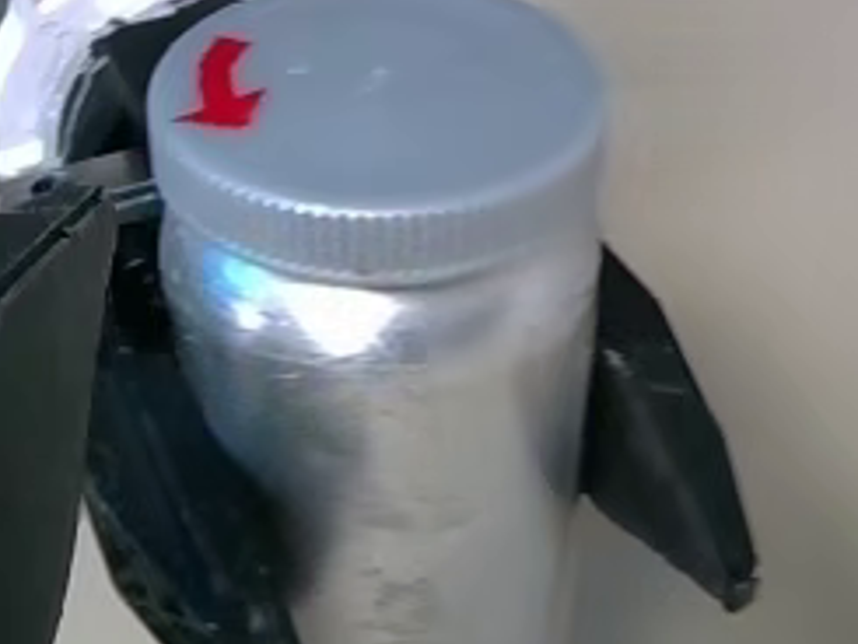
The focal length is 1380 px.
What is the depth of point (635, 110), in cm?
44.1
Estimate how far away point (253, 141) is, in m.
0.143
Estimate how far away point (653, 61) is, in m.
0.462
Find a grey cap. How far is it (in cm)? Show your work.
Position in the image: (393, 131)
Opposite edges: (152, 129), (604, 129)
Span in pixels = 604 - 152 = 452 px
Real span ≈ 4.8 cm
Depth = focal length · real span / span in pixels = 1380 · 4.8 / 452 = 14.7 cm
